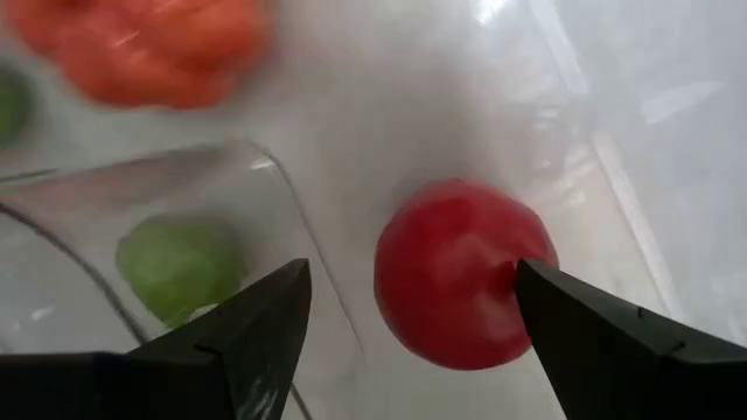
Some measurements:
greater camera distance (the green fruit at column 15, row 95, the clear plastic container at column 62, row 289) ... the clear plastic container
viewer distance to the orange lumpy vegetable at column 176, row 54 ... 10.7 cm
